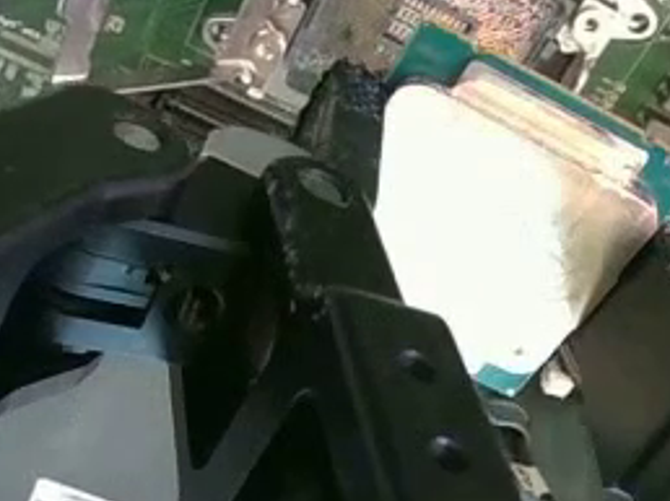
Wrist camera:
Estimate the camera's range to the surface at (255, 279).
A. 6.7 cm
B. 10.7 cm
B.
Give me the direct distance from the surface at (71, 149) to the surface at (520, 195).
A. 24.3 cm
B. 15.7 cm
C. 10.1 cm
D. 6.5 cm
D.
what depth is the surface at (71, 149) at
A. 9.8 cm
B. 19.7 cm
A.
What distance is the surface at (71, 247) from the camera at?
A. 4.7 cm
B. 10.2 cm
B.
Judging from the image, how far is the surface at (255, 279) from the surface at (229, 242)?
0.5 cm
